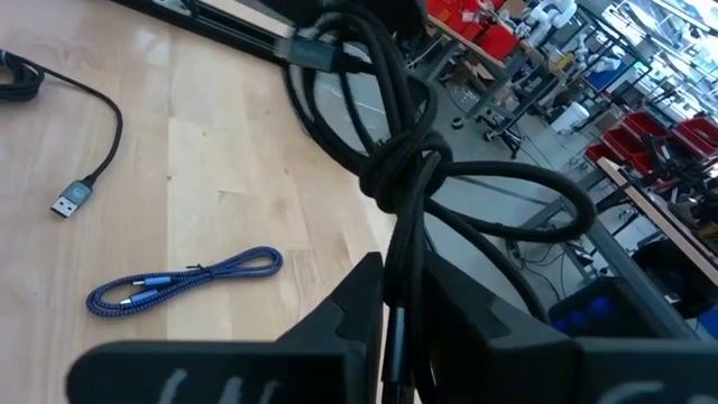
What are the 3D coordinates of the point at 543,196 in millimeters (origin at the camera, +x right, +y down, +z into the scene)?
(1970, -78, 3898)

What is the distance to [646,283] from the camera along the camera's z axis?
76.40 inches

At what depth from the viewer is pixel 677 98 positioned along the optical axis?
13.715 feet

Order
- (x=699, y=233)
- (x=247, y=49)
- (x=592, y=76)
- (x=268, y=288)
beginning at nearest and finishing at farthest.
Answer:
(x=268, y=288)
(x=247, y=49)
(x=699, y=233)
(x=592, y=76)

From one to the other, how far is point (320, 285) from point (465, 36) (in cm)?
290.1

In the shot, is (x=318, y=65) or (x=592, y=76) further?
(x=592, y=76)

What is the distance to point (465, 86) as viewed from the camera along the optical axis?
4443mm

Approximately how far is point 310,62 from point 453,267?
0.11 metres

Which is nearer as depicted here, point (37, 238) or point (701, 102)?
point (37, 238)

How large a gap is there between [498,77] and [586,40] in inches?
79.90

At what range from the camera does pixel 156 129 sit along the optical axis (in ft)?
1.21

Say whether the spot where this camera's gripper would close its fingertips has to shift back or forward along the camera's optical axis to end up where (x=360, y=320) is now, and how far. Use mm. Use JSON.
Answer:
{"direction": "back", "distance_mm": 44}

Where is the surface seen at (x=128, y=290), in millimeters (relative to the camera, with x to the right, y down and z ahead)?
(-166, 61, 257)

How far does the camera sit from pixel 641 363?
35 millimetres

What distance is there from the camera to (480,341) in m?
0.06

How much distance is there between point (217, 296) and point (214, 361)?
0.921ft

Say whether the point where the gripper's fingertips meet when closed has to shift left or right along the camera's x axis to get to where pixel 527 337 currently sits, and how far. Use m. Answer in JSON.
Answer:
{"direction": "right", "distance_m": 0.017}

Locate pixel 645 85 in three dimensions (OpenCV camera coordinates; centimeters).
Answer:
(344.1, -142.8, 434.5)

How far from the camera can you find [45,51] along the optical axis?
35.5 cm

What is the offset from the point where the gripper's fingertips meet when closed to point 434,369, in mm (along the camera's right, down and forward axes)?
(7, 20, -25)

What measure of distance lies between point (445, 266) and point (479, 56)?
10.653ft

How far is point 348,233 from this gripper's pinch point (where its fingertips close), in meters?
0.32

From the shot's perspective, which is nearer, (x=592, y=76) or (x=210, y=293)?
(x=210, y=293)

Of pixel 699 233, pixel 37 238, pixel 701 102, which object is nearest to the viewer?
pixel 37 238

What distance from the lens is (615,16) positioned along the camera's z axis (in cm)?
449.0

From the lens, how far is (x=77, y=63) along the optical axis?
0.37m

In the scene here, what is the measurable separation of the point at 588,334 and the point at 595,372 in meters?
2.46
